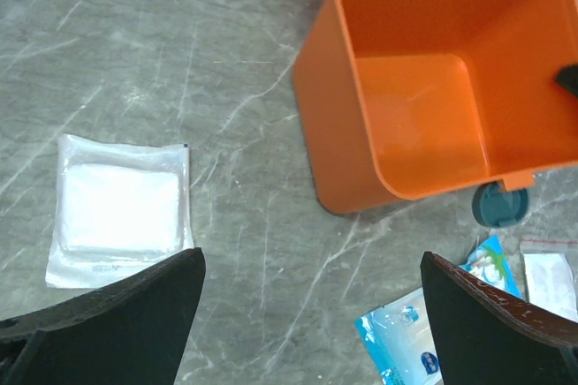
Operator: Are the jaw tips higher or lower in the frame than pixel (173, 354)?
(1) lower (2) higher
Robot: (2) higher
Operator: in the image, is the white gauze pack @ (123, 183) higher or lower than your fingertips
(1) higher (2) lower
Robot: (1) higher
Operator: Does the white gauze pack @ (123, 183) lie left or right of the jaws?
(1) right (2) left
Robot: (2) left
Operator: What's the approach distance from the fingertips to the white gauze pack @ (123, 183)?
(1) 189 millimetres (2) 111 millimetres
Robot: (2) 111 millimetres
